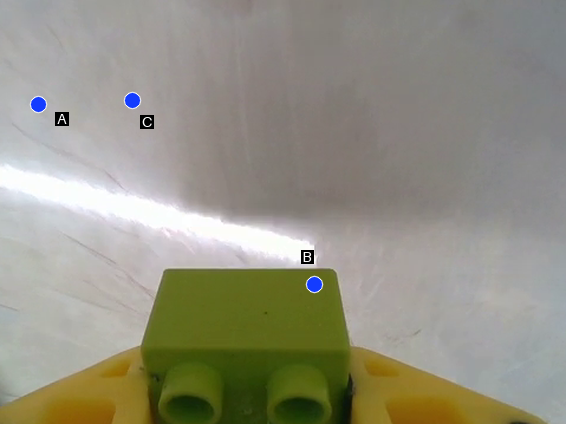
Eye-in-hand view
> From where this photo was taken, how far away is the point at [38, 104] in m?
Around 0.114 meters
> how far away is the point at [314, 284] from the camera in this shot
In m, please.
Around 0.087 meters
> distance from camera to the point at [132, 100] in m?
Around 0.114 meters
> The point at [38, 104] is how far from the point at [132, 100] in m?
Around 0.025 meters
